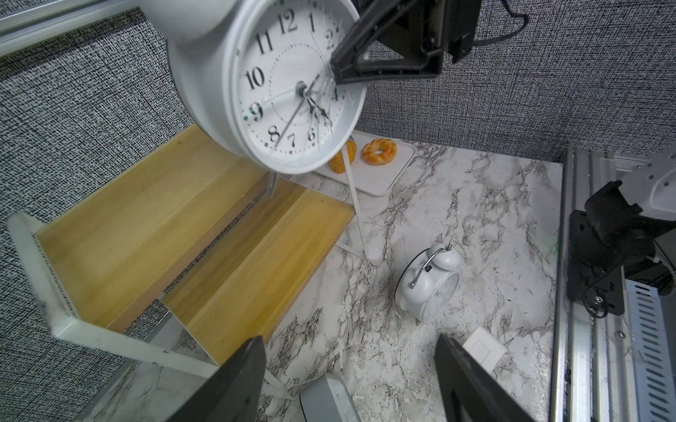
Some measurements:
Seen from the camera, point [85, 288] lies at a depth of 0.180 m.
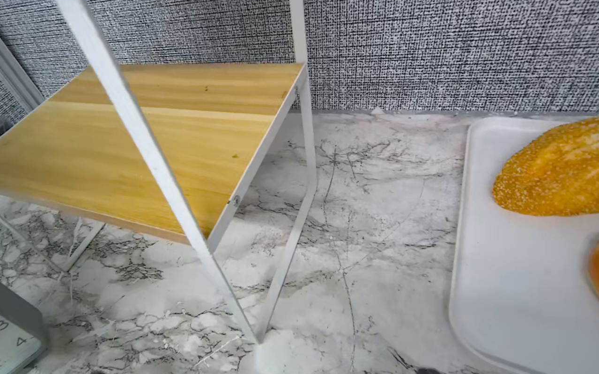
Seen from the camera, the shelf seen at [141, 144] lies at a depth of 0.131 m.
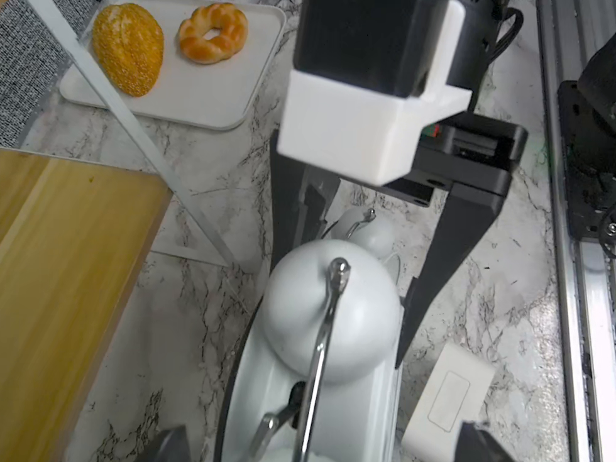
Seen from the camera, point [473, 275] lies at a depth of 0.434 m.
